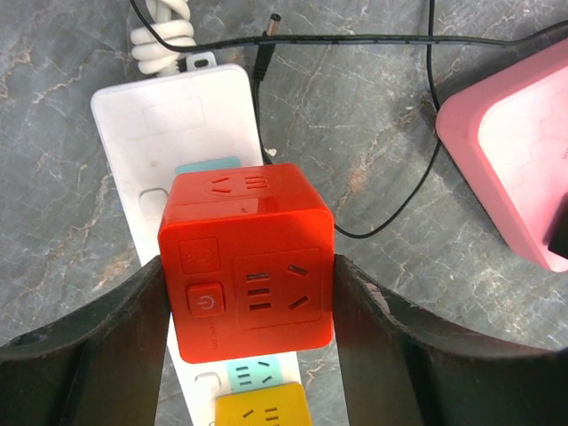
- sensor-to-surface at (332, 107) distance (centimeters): 23
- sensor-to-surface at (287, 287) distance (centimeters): 13
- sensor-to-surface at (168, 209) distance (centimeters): 13
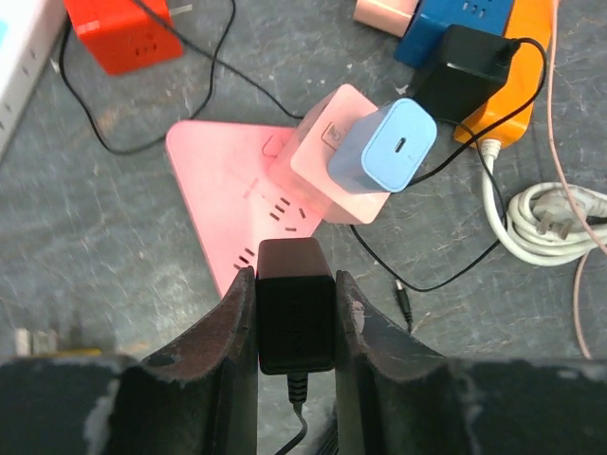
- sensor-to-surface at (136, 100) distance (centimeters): 31
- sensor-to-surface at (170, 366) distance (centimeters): 7
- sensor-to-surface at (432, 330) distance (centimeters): 31
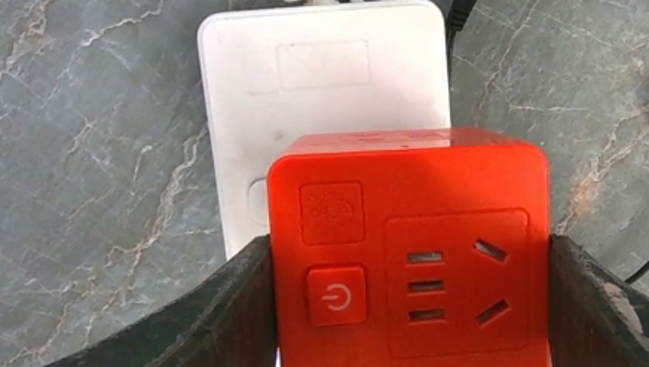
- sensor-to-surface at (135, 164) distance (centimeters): 25
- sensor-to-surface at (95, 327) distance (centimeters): 26
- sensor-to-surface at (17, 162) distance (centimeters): 25
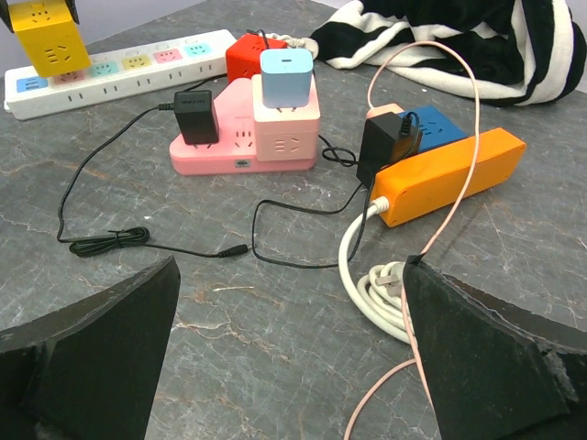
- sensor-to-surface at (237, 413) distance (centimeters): 26
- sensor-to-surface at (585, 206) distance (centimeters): 40
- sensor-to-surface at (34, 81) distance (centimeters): 48
